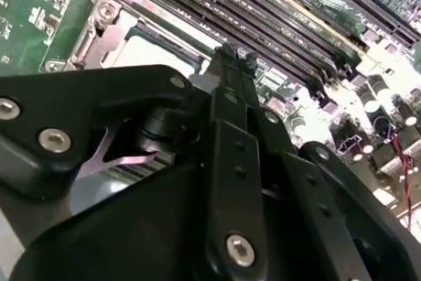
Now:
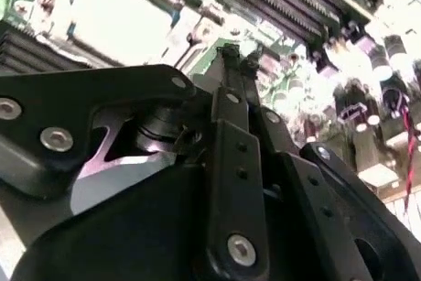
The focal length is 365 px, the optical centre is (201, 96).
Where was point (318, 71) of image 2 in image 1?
[322, 107]
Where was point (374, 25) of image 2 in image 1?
[364, 65]
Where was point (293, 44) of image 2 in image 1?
[295, 87]
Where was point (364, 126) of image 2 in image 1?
[360, 156]
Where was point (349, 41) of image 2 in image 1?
[344, 80]
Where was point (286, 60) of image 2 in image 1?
[289, 102]
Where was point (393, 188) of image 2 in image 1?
[392, 209]
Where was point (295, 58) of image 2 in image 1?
[297, 99]
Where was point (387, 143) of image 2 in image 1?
[381, 169]
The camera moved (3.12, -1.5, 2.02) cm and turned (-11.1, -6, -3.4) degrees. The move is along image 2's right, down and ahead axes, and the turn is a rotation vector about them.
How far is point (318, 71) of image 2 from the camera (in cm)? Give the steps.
Match in image 1: (322, 107)
Lens distortion: small
Corrected for the turn = (322, 107) rotated by (11.1, 6, 3.4) degrees = (369, 43)
Disparity in x = 369 - 318 = 51 px
Pixels from centre = 369 - 201 = 168 px
Depth = (focal length · move right - pixels from centre · move ahead) / disparity = (365 · 3.12 - 168 · 2.02) / 51 = (1138.8 - 339.36) / 51 = 799.44 / 51 = 15.7 cm
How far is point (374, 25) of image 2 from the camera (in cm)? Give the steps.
Match in image 1: (364, 65)
Lens distortion: small
Corrected for the turn = (364, 65) rotated by (11.1, 6, 3.4) degrees = (423, 0)
Disparity in x = 423 - 374 = 49 px
Pixels from centre = 423 - 201 = 222 px
Depth = (focal length · move right - pixels from centre · move ahead) / disparity = (365 · 3.12 - 222 · 2.02) / 49 = (1138.8 - 448.44) / 49 = 690.36 / 49 = 14.1 cm
